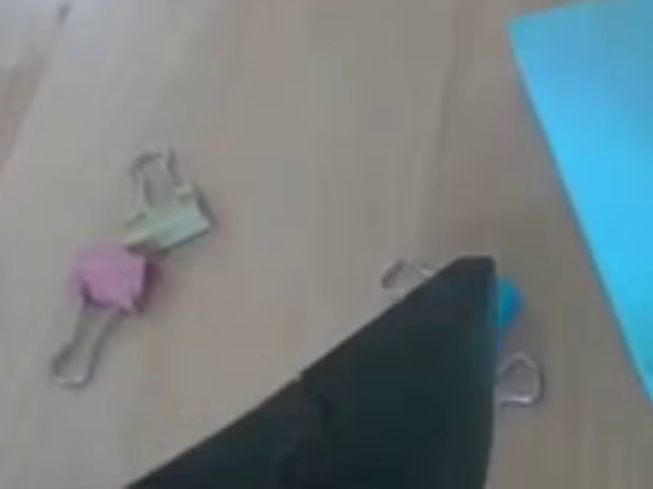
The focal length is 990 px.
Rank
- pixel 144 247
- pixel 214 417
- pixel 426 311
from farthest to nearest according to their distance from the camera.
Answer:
pixel 144 247
pixel 214 417
pixel 426 311

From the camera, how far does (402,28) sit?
20.9 centimetres

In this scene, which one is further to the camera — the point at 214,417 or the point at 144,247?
the point at 144,247

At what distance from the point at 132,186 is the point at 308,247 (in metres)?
0.04

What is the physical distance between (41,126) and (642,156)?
5.02 inches

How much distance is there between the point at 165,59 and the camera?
22.5 centimetres

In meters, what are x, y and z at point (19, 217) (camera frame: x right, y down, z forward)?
(-0.058, -0.006, 0.212)

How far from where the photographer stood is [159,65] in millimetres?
224

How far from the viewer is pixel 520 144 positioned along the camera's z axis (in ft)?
0.60

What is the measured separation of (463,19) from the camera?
0.674ft

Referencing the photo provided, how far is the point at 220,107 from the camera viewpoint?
212 millimetres

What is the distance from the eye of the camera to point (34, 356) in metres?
0.19

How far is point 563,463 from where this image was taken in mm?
149

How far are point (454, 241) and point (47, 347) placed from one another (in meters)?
0.07

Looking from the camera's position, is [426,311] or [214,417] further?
[214,417]

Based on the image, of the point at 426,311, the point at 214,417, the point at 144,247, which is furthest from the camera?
the point at 144,247

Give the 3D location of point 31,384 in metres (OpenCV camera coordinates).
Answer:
(-0.049, 0.024, 0.188)

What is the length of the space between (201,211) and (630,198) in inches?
3.18

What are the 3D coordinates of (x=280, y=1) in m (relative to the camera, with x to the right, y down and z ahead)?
(-0.009, -0.055, 0.224)

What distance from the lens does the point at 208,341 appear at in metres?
0.18

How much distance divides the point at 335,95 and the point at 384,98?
0.035ft

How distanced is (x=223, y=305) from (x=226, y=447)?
11.5 cm
